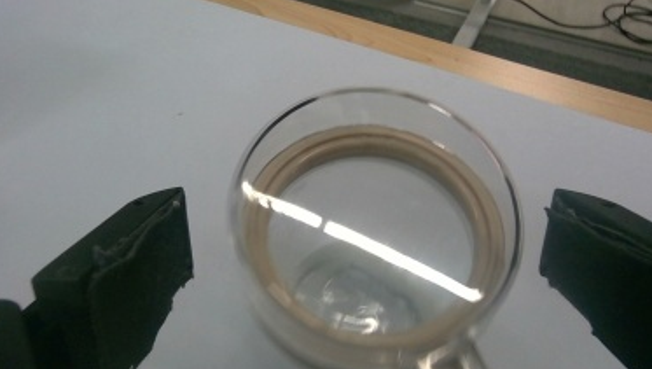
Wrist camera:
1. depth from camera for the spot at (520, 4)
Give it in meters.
1.598 m
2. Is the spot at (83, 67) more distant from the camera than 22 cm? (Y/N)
Y
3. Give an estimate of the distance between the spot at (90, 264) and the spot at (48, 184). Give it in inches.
8.7 in
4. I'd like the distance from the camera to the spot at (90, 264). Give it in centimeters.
6.2 cm
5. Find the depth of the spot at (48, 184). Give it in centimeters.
23.7 cm
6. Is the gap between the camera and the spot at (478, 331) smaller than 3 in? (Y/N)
N
